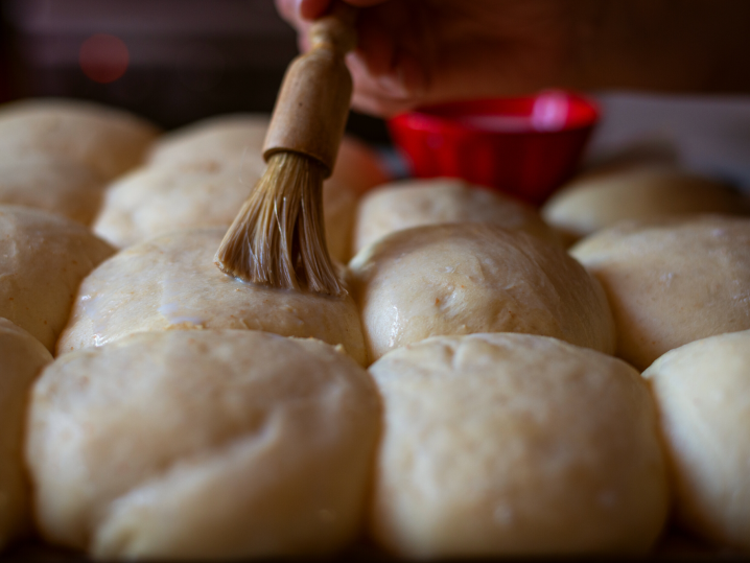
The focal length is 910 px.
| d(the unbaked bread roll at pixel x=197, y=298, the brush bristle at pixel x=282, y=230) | 3.0 cm |
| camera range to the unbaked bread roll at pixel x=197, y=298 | 23.8 cm |
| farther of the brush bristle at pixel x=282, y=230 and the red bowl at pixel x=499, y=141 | the red bowl |
